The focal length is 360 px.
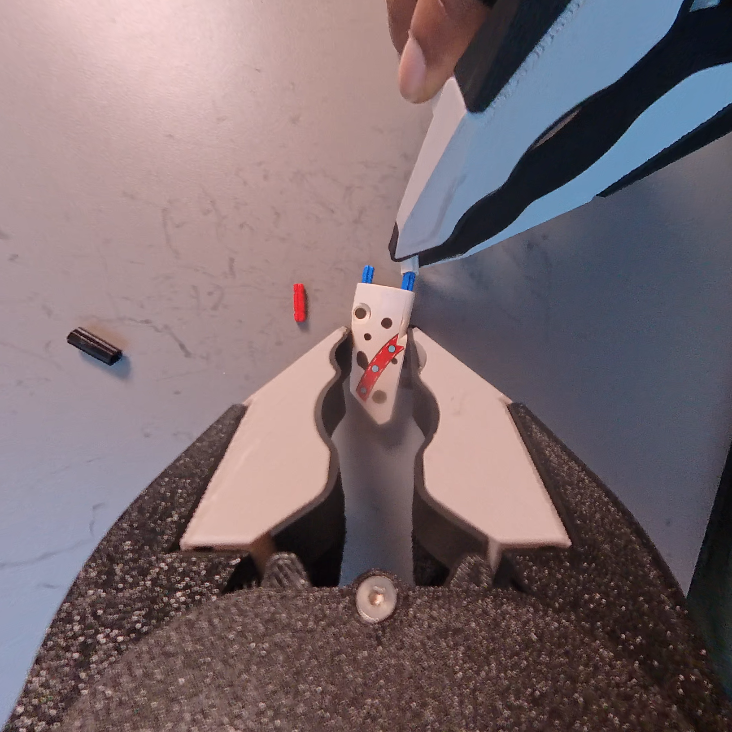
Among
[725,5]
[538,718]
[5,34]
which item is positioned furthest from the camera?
[5,34]

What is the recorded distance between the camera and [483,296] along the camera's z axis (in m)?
0.163

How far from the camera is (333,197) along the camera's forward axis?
0.156 meters

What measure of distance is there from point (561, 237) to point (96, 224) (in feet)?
0.649

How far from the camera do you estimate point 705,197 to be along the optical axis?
0.174 meters

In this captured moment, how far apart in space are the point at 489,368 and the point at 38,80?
0.210 metres

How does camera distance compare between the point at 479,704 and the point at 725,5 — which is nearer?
the point at 479,704

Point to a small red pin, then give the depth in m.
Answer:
(299,302), 0.151 m

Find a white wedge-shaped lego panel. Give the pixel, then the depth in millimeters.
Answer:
(377, 350), 145 millimeters

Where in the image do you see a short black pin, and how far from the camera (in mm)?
(94, 347), 140 mm

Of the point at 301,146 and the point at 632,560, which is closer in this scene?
the point at 632,560

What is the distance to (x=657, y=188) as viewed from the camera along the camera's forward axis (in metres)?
0.172

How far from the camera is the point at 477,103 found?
7.8 centimetres

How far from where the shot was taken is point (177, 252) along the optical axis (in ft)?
0.492

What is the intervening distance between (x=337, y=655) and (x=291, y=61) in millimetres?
198

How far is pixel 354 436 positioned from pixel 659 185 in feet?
0.635

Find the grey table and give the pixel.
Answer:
(142,126)

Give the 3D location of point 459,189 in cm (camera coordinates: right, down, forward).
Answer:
(2.7, -5.0, 10.0)

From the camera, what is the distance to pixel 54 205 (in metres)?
0.145

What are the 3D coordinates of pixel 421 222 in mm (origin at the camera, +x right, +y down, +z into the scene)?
(19, -47, 117)

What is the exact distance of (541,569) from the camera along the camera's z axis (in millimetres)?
58
